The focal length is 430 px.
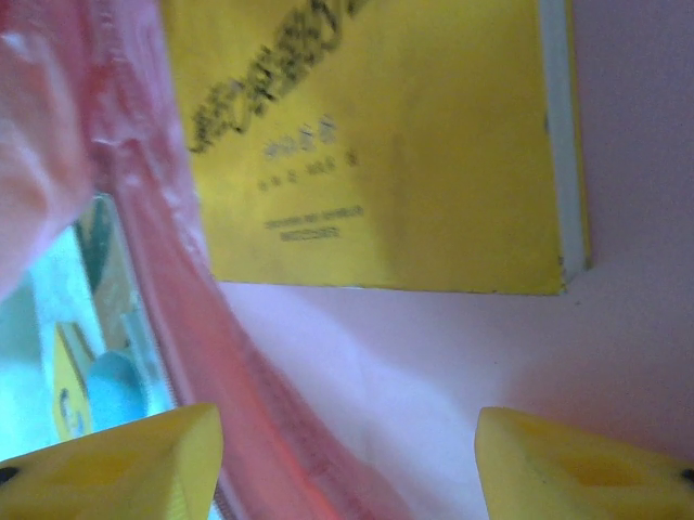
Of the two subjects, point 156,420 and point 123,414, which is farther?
point 123,414

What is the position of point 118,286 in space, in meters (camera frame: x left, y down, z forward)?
(0.157, 0.016, 0.291)

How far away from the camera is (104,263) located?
0.31m

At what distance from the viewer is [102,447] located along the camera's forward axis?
0.07 m

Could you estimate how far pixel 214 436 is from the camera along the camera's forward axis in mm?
91

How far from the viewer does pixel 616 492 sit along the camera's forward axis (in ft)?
0.19

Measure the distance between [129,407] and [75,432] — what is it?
240 mm

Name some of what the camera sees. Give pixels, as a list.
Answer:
- yellow book (412, 141)

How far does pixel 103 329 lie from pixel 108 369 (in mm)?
85

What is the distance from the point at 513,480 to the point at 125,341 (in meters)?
0.28

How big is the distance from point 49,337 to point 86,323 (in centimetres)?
16.6

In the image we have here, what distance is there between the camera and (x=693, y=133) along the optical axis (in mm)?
59

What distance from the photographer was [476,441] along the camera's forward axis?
93mm

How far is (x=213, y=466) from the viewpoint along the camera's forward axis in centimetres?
9.0

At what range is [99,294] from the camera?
0.33 metres

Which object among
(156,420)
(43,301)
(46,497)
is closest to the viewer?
(46,497)

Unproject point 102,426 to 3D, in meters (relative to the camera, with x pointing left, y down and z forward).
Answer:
(0.151, 0.101, 0.262)

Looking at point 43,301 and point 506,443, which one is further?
point 43,301
